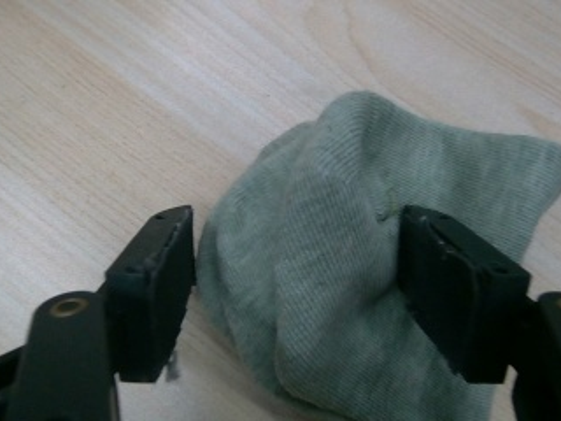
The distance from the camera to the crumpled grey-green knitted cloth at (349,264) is 8.4cm.
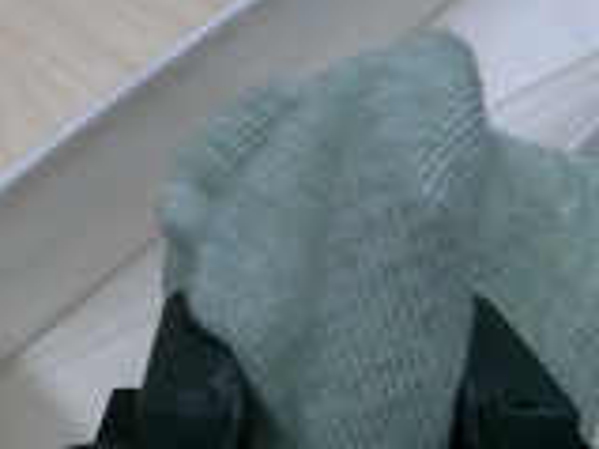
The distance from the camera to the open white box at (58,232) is 25.3cm.
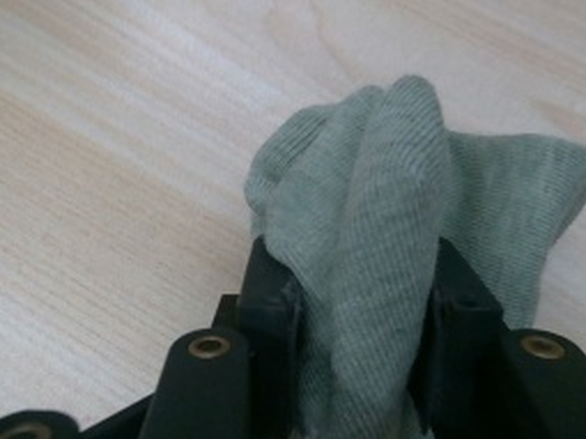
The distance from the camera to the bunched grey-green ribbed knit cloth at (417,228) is 7.9cm.
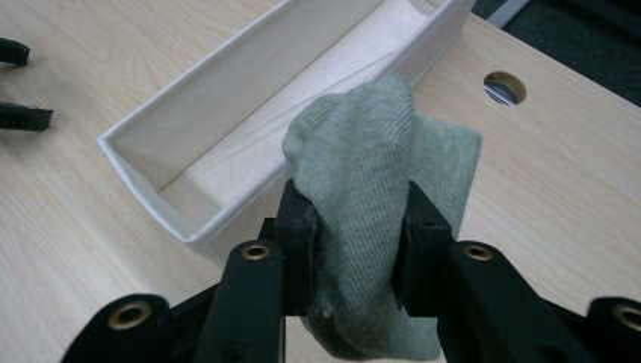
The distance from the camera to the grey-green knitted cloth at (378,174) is 7.9cm.
